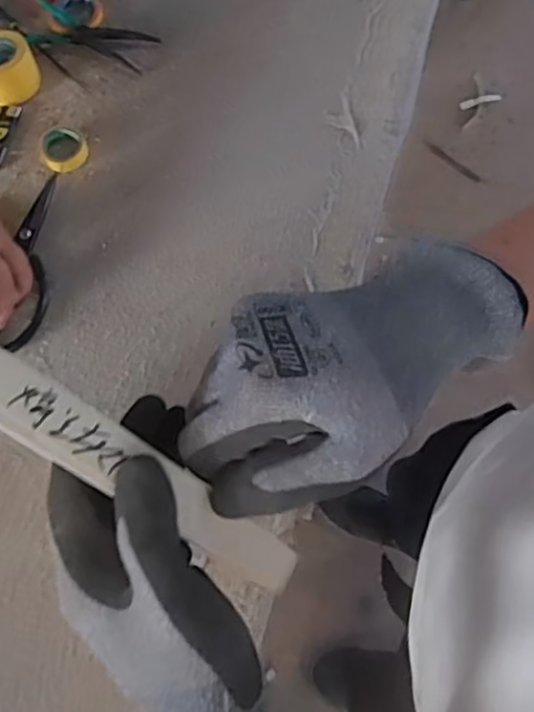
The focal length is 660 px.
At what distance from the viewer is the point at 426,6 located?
73.0 centimetres

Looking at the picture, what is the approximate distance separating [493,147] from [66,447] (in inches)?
70.51

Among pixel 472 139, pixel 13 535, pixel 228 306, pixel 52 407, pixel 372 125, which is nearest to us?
pixel 52 407

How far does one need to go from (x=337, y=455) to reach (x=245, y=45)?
566 millimetres

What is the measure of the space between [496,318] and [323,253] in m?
0.32

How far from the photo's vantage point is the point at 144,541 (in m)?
0.29

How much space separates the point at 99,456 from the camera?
0.30 metres

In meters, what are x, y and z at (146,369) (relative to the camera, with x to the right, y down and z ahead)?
(-0.107, 0.008, 0.587)

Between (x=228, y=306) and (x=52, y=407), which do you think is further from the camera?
(x=228, y=306)

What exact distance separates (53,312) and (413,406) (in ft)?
1.31

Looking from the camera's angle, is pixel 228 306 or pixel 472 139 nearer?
pixel 228 306

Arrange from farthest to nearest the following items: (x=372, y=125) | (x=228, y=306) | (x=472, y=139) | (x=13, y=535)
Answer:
(x=472, y=139) → (x=372, y=125) → (x=228, y=306) → (x=13, y=535)

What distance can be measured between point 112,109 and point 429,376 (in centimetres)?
52.1

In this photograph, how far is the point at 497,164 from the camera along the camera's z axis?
178.8 cm

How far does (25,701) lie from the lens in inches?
20.31

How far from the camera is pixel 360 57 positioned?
2.310 feet

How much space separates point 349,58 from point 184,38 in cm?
19.1

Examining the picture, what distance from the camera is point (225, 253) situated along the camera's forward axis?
622 millimetres

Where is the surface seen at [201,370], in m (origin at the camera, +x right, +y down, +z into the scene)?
(-0.059, 0.009, 0.592)

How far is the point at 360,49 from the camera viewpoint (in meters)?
0.71

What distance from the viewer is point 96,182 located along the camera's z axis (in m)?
0.65

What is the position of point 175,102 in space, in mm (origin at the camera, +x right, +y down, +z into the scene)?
(-100, -278, 676)

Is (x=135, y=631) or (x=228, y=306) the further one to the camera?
(x=228, y=306)
